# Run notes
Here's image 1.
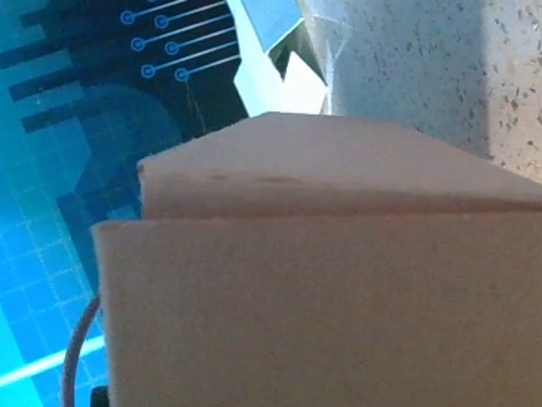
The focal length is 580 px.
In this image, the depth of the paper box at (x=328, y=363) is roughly 5 cm.
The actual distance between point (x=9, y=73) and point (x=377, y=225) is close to 81 cm.
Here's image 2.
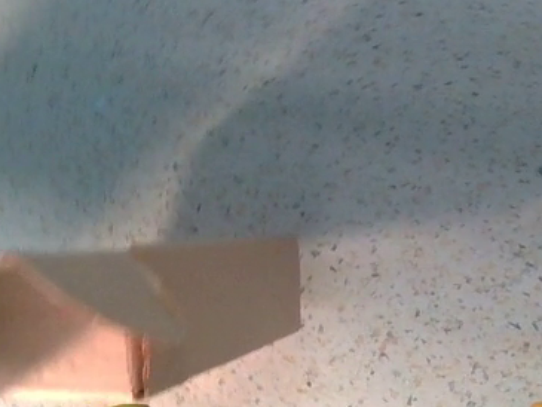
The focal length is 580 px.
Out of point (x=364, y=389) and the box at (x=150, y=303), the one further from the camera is point (x=364, y=389).
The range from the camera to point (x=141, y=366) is 16 cm.
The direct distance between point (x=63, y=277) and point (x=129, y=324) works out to 2 cm.
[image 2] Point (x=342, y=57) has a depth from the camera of 30 cm.
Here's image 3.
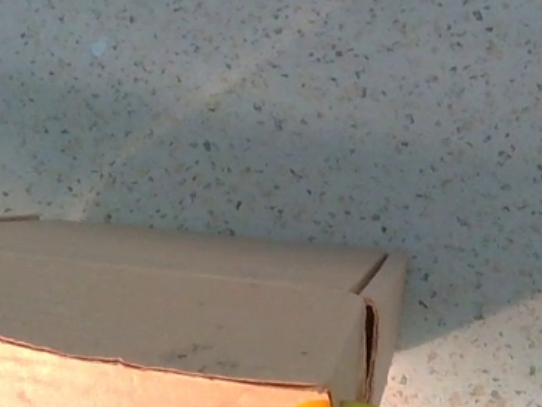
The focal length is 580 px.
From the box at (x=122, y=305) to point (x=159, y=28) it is 16 cm.
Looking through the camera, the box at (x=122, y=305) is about 15 cm away.
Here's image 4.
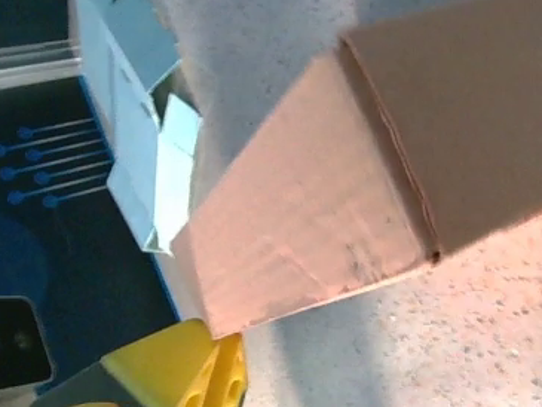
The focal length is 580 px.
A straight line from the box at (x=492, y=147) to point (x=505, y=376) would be 17 cm long.
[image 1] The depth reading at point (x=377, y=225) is 5 cm.
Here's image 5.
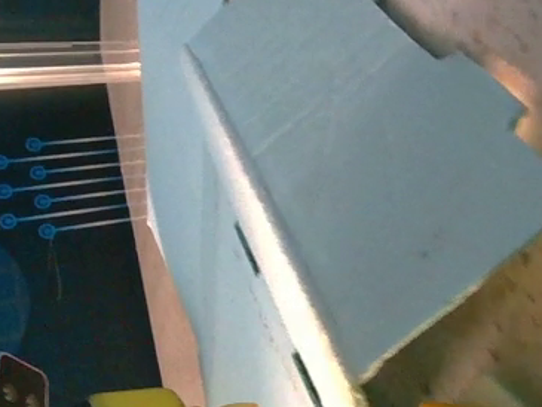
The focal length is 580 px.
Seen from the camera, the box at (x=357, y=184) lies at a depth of 10 cm.
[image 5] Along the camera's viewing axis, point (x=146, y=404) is 27 cm out.
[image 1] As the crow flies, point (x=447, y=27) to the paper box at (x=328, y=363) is 15 cm.
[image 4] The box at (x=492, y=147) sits 10 cm from the camera.
